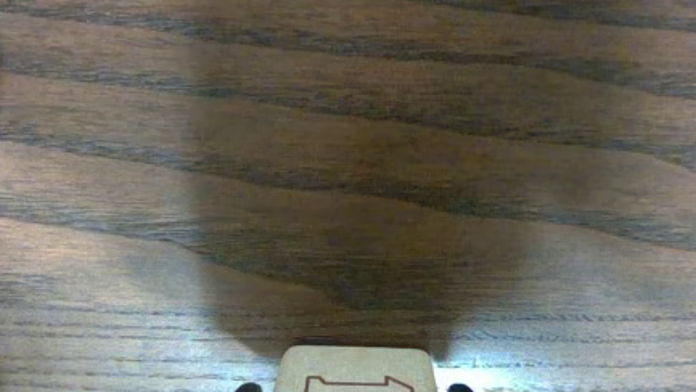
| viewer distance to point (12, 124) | 3.8 inches |
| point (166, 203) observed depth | 3.9 inches |
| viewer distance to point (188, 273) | 4.0 inches |
